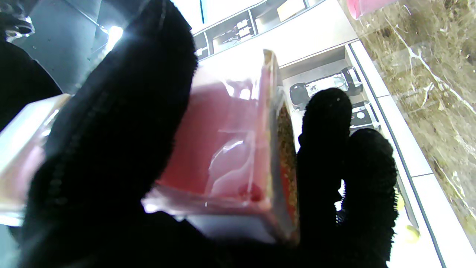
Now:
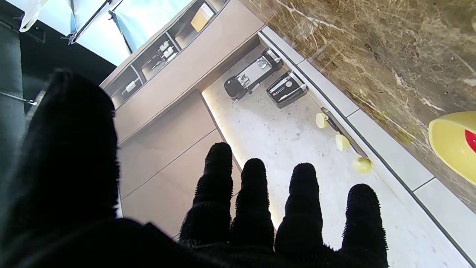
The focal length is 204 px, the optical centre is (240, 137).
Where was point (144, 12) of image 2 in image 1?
out of view
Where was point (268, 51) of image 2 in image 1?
[350, 70]
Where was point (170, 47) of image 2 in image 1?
[247, 27]
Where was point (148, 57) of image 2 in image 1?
[223, 29]
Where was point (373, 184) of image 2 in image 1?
[411, 258]
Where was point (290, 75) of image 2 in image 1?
[365, 106]
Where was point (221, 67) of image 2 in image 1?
[294, 68]
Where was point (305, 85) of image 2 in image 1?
[379, 124]
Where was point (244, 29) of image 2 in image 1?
[331, 35]
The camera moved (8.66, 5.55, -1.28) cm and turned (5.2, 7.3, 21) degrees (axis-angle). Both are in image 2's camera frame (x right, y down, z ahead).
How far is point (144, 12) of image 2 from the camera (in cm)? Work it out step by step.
Match in image 1: out of view, so can't triangulate
Estimated depth ≈ 210.5 cm
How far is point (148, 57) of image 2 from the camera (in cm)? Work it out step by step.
Match in image 1: (223, 29)
Lens distortion: small
With the camera's turn undone = (223, 29) rotated by (-5.2, -7.3, -21) degrees = (164, 66)
Shift in x = 164 − 148 = 16 px
Pixels from centre = 164 − 240 = -76 px
Depth = (focal length × move right − pixels from centre × move ahead) / shift = (204 × 8.66 − (-76) × (-1.28)) / 16 = (1766.64 − 97.28) / 16 = 1669.36 / 16 = 104.3 cm
